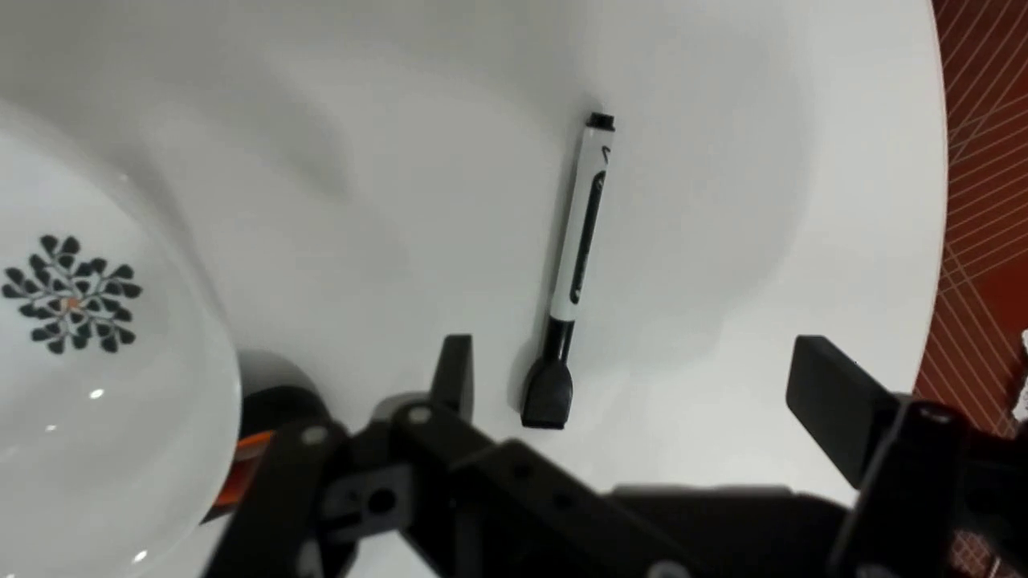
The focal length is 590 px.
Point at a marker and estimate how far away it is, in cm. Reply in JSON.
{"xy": [548, 382], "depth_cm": 22.6}
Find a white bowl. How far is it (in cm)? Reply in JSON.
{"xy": [119, 380], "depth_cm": 20.4}
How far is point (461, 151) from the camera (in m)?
0.200
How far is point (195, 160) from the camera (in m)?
0.190
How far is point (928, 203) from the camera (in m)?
0.231
